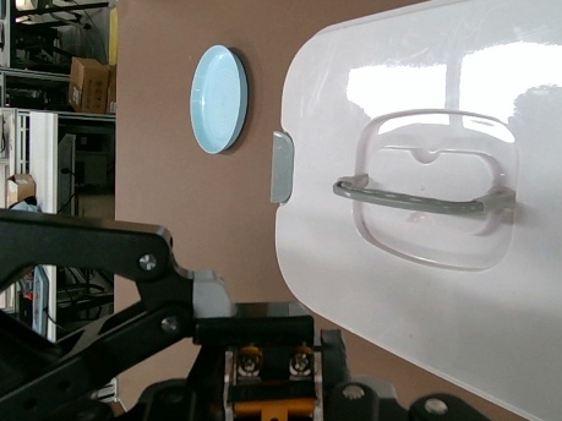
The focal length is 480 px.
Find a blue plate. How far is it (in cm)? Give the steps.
Position in the image: (219, 89)
Edge pixels: (219, 45), (219, 151)
Size in the image = 151 − 45 = 106 px
True size ≈ 17.7 cm
Depth = focal length × true size ÷ size in the image = 480 × 17.7 ÷ 106 = 80.2 cm
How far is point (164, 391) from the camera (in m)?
0.12
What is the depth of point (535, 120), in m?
0.25
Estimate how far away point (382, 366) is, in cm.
54.2
